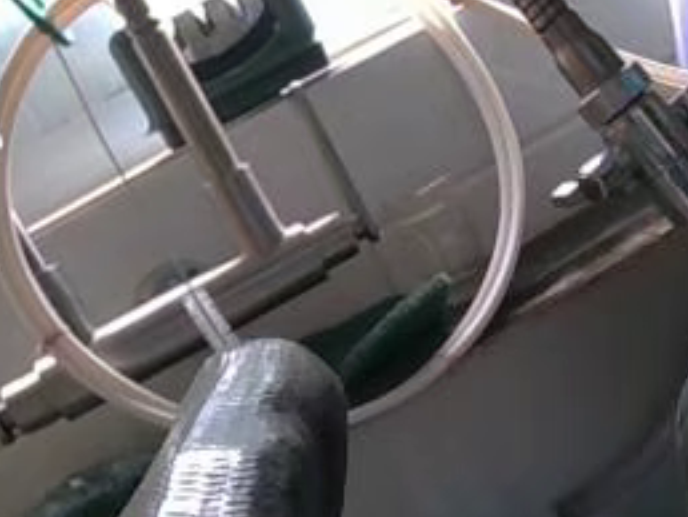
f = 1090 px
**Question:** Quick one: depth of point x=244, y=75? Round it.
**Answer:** The distance between the lens and point x=244, y=75 is 52 cm.

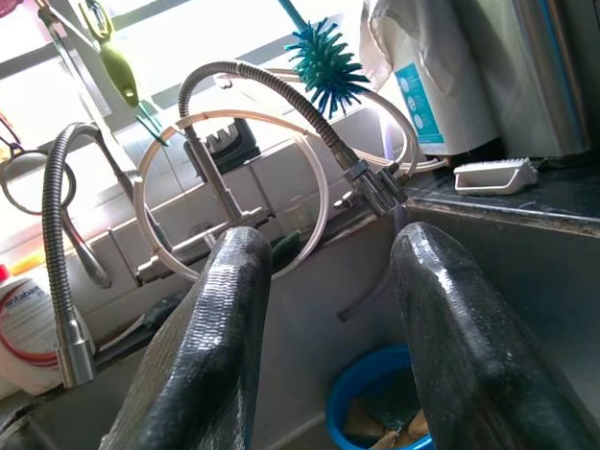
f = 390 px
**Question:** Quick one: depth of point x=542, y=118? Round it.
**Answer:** The distance between the lens and point x=542, y=118 is 35 cm.

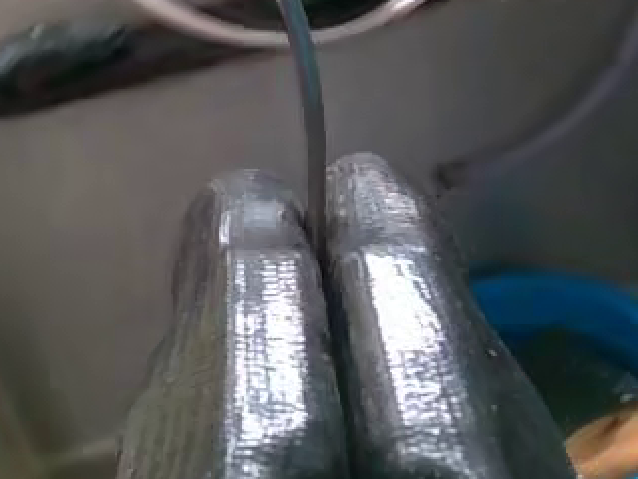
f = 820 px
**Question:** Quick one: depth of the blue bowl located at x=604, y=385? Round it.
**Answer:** The distance between the lens and the blue bowl located at x=604, y=385 is 43 cm.

